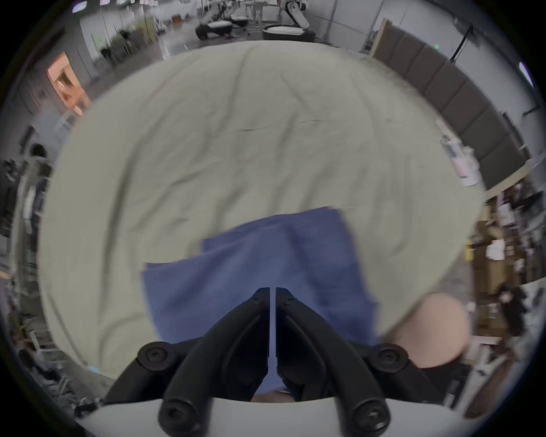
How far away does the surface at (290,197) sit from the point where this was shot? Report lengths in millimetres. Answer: Approx. 215 millimetres
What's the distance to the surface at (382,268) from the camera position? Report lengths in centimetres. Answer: Approx. 18.9 centimetres
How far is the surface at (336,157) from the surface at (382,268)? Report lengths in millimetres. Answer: Approx. 185 millimetres
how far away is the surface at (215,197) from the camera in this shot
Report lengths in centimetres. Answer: Approx. 21.0 centimetres
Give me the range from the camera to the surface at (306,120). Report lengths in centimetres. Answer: Approx. 26.9 centimetres
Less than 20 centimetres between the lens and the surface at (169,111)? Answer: No
